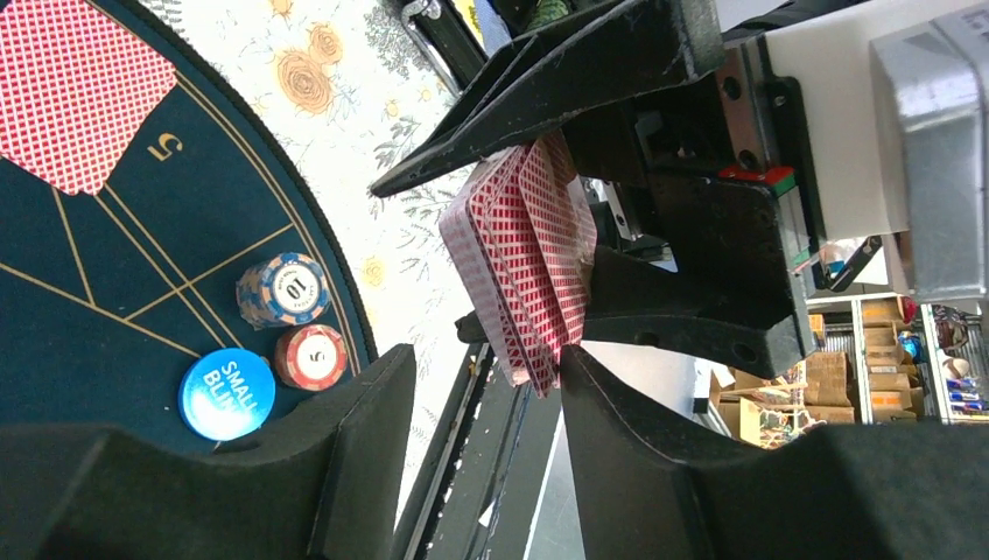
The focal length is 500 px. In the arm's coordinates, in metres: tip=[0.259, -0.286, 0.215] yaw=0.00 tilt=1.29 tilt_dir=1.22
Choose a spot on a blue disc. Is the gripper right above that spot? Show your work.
Blue disc: at (228, 384)
Where the gripper would land: (489, 348)
Offset right in the picture ≈ 0.006 m (as if seen from straight overhead; perspective puts the point's pixel left of the landing spot)
Offset up in the picture ≈ -0.004 m
Picture right, in the arm's axes = (cos(yaw), sin(yaw)) = (cos(0.00), sin(0.00)) = (1.000, 0.000)
Picture up, in the arm's axes = (-sin(yaw), cos(yaw)) = (0.000, 1.000)
Move = offset right × picture right + offset up × picture up = 0.006 × (1.000, 0.000) + (-0.004) × (0.000, 1.000) = (0.006, -0.004) m
Goal = tip + move = (0.259, -0.286) + (0.006, -0.004) = (0.265, -0.290) m
Length of the move = √(0.006² + (-0.004)²) = 0.007 m
Lined up (within 0.02 m)? 0.007 < 0.02, so yes
